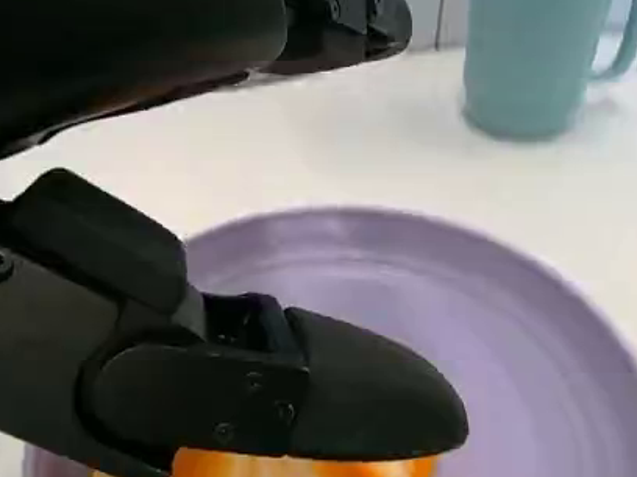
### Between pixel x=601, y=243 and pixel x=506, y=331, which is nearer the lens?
pixel x=506, y=331

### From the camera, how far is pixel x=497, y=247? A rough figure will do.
about 25 cm

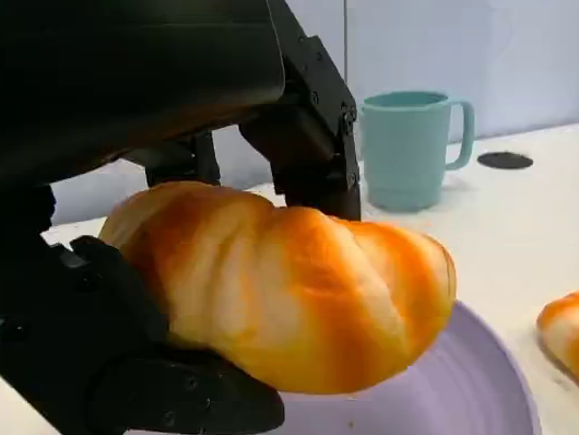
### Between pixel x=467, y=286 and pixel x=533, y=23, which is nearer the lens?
pixel x=467, y=286

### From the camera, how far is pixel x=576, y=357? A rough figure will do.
about 20 cm

